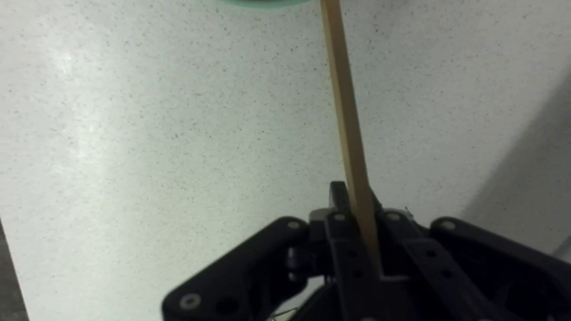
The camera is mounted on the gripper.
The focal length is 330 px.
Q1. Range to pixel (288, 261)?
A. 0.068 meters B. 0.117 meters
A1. B

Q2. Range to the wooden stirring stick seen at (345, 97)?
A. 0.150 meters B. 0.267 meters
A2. A

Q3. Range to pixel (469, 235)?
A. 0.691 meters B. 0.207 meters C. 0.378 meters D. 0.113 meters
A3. D

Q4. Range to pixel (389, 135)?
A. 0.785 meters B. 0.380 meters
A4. B

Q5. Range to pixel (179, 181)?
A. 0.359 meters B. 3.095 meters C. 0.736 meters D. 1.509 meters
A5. A

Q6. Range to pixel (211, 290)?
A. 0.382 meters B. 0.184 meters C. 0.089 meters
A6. C

